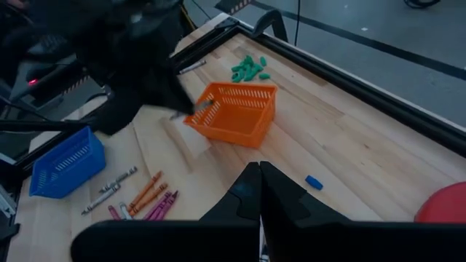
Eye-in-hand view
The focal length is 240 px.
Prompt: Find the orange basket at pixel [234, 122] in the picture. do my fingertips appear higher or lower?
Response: lower

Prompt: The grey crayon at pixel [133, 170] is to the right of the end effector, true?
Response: no

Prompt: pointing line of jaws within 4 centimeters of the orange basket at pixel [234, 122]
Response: no

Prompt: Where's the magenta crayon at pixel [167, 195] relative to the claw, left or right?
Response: left

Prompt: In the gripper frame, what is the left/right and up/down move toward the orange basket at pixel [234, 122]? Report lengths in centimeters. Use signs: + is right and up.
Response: [-1.3, -9.3]

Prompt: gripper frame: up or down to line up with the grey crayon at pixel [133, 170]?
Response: down

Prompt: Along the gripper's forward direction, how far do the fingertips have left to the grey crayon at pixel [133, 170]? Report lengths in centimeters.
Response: 33.8

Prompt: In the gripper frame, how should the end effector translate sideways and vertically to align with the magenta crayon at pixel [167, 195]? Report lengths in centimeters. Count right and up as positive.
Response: [-12.9, -19.6]

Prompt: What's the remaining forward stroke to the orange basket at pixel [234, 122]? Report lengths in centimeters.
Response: 35.4

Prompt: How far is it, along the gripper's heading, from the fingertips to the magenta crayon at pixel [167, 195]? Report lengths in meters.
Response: 0.256

